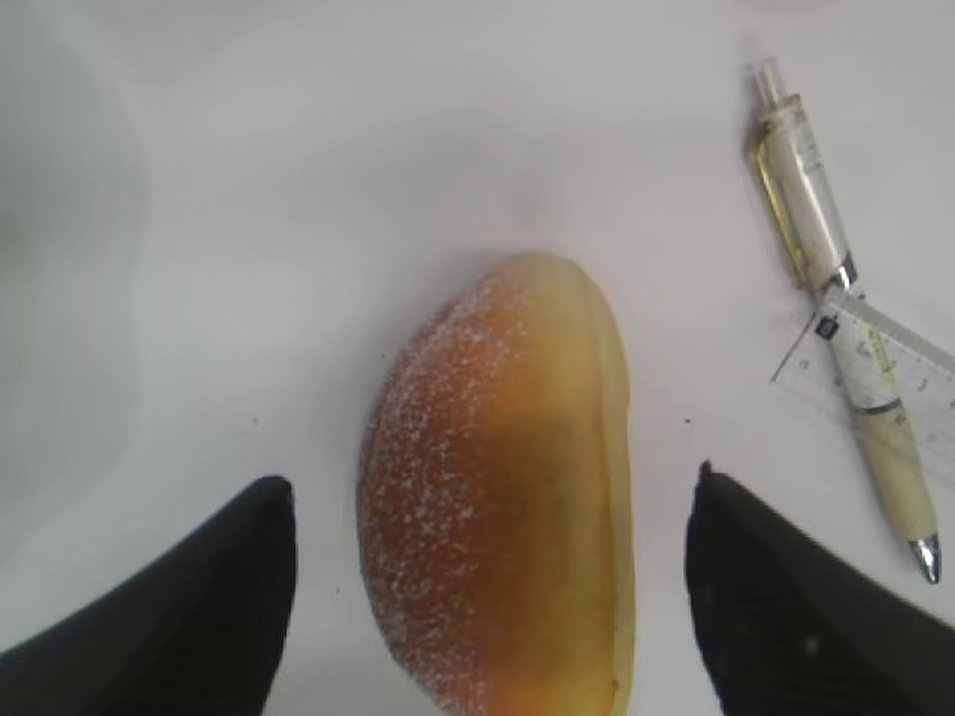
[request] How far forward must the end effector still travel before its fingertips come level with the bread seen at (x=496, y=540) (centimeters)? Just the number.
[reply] 1.7
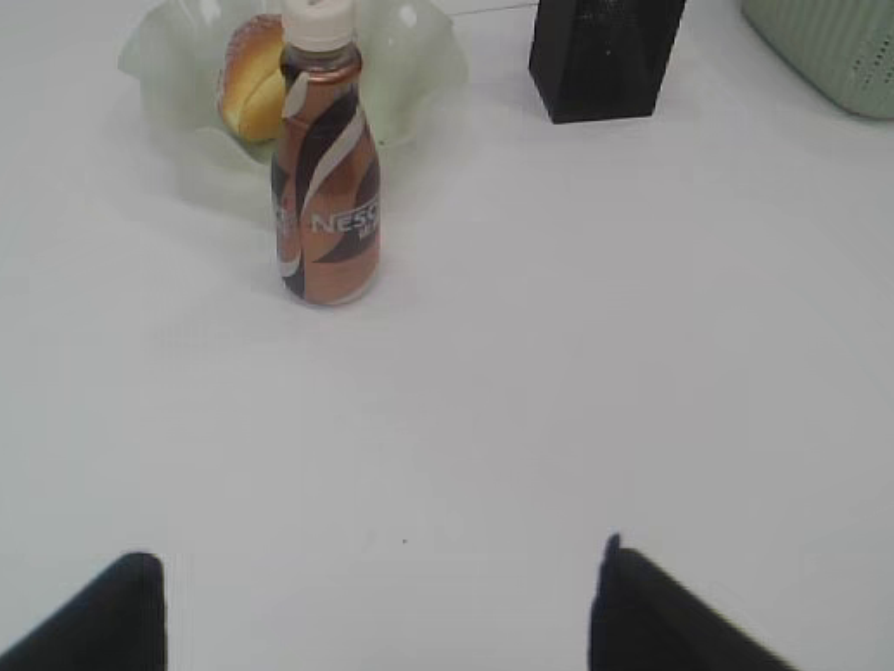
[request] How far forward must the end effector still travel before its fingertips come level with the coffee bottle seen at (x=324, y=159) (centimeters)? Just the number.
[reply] 31.9
